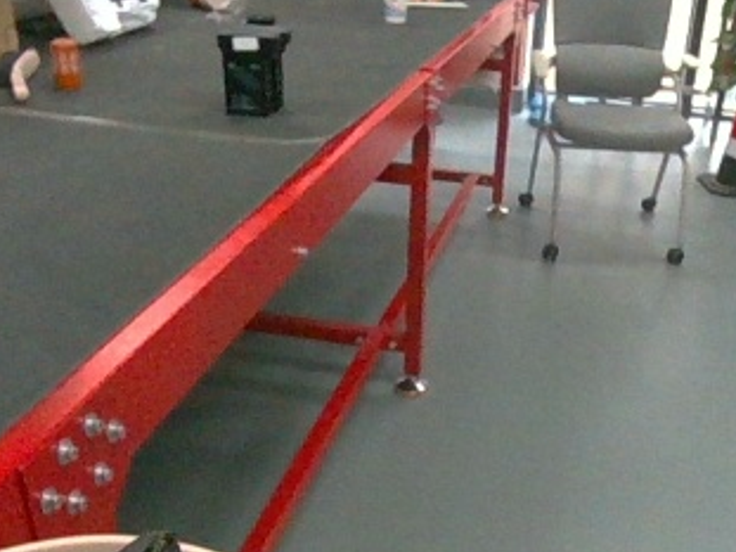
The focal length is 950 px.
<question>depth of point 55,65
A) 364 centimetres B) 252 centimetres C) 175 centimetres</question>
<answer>C) 175 centimetres</answer>
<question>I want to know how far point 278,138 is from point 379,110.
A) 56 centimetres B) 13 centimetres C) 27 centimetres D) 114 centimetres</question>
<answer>C) 27 centimetres</answer>
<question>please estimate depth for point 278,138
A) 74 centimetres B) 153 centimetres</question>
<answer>B) 153 centimetres</answer>
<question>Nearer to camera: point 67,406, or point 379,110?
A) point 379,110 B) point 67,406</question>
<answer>B) point 67,406</answer>
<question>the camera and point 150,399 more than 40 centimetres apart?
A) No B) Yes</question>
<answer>B) Yes</answer>
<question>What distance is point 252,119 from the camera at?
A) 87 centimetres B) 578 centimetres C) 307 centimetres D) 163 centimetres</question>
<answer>D) 163 centimetres</answer>
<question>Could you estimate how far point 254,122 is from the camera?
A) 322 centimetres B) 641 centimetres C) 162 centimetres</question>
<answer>C) 162 centimetres</answer>
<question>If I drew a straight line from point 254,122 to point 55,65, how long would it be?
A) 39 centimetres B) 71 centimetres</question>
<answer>A) 39 centimetres</answer>
